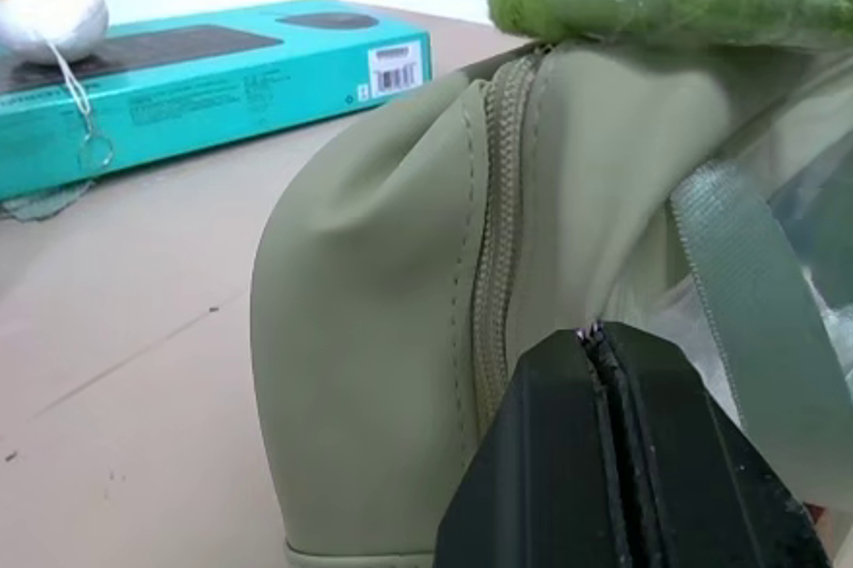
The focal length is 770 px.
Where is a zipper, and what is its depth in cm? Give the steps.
Position in the image: (512, 80)
Endpoints: (476, 413), (519, 58)
Apparent size = sqrt((519 - 476)^2 + (413 - 58)^2) = 358 px
Physical size ≈ 6.1 cm
Depth = focal length * physical size / apparent size = 770 * 6.1 / 358 = 13.1 cm
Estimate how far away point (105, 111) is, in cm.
42.5
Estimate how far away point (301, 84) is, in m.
0.498
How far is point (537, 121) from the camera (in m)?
0.123
